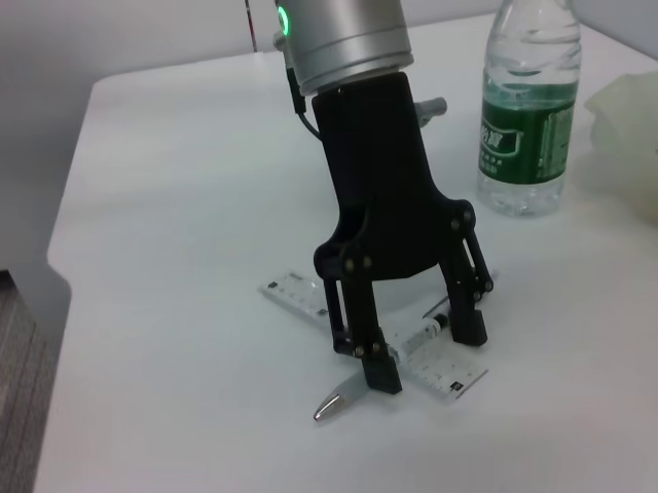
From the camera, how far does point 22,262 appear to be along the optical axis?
91.7 cm

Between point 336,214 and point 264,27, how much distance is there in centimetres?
42.8

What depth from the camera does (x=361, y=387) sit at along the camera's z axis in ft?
1.06

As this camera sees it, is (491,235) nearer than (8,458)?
Yes

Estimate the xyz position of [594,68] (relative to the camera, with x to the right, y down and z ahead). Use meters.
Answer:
(0.274, -0.191, 0.666)

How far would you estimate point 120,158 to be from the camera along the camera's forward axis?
0.59 meters

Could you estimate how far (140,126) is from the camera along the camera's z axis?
2.120 ft

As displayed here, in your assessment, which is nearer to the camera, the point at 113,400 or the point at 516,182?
the point at 113,400

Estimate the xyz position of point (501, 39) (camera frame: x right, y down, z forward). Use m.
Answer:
(0.102, -0.129, 0.388)

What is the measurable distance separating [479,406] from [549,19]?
0.23 metres

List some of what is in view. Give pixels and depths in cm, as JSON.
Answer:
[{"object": "ruler", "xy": [453, 375], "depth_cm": 32.9}, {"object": "pen", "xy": [354, 389], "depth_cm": 32.0}]

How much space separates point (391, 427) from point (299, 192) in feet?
0.81

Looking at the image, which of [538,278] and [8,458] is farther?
[8,458]

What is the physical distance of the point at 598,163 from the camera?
50.1cm

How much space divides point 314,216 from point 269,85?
11.49 inches

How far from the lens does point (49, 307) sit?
0.98 metres

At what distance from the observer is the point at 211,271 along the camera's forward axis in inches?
16.84

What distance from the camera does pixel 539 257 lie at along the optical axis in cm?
41.0
